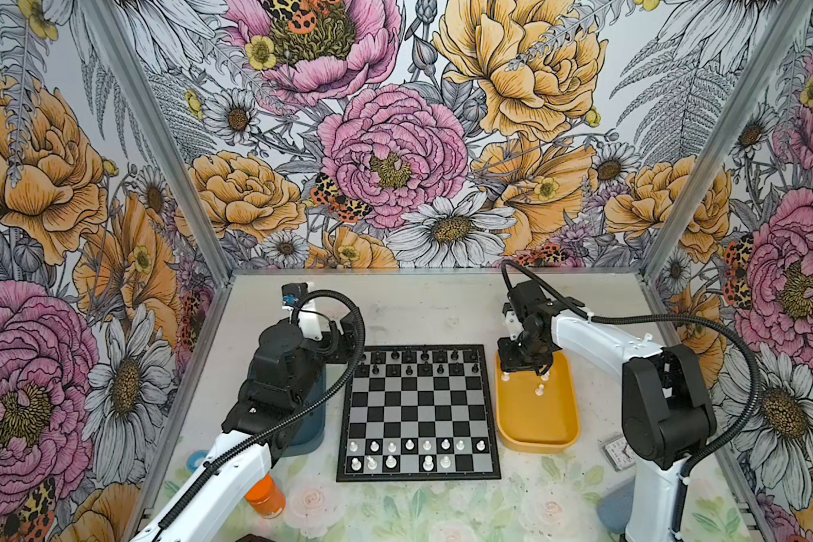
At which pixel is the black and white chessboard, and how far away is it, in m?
(430, 416), 0.939 m
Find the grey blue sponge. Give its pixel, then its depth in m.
(615, 508), 0.834 m
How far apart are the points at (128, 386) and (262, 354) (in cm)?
48.6
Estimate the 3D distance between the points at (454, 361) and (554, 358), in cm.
23.6
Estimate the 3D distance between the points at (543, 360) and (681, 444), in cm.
33.4
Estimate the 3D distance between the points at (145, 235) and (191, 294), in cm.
22.4
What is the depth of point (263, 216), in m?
1.142
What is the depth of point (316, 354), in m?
0.673
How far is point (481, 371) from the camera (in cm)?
100.7
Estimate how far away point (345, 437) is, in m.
0.907
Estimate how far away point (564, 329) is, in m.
0.700
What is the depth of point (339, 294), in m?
0.608
